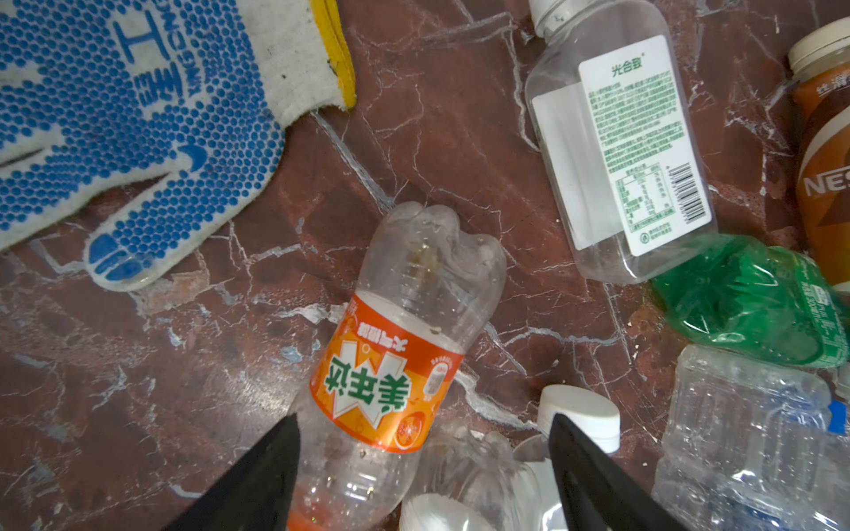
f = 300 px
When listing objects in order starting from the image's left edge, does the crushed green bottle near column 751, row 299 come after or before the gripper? After
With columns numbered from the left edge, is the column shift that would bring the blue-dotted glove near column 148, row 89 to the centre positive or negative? Positive
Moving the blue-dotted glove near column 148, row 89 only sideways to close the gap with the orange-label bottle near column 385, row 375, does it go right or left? Right
